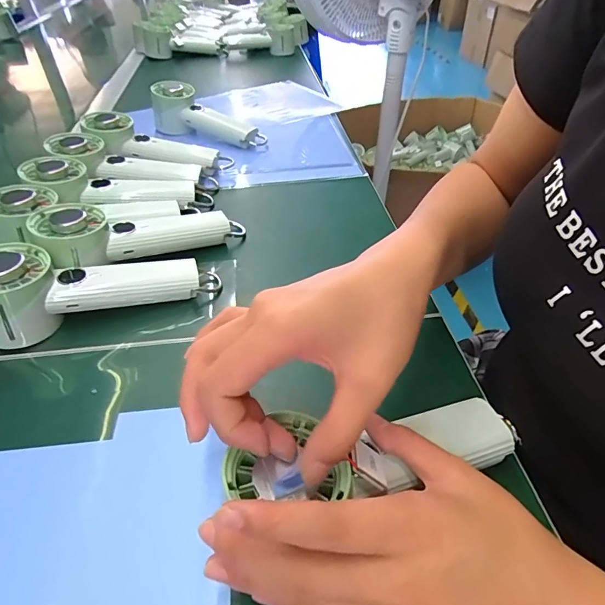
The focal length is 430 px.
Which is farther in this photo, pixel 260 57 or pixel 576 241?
pixel 260 57

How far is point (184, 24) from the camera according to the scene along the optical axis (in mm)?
1064

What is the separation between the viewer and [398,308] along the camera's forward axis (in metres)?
0.21

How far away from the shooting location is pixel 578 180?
199mm

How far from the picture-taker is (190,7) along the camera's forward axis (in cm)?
132.1

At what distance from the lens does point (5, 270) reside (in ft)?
1.09

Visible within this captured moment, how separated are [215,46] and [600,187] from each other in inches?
43.50

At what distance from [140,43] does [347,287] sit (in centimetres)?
104.6

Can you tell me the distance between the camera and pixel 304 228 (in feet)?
1.73

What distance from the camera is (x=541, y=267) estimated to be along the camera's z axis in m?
0.22

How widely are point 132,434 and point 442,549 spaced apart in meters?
0.21

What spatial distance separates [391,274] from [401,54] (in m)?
0.74

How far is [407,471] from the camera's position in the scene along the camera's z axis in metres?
0.24

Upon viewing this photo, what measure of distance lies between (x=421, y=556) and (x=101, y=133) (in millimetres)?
544

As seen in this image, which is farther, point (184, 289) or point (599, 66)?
point (184, 289)

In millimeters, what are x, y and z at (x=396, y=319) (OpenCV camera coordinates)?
(45, 7, 206)

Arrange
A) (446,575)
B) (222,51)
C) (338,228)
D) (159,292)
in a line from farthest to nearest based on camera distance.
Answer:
(222,51) > (338,228) > (159,292) > (446,575)

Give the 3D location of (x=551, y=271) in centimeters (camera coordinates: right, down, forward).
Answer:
(12.6, -1.6, 21.4)

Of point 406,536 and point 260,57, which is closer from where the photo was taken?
point 406,536

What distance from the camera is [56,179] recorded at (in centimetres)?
43.9

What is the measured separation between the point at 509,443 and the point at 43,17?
195.5 centimetres

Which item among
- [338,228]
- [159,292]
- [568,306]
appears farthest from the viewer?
[338,228]

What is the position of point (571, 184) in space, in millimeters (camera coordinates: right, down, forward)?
(130, -57, 202)
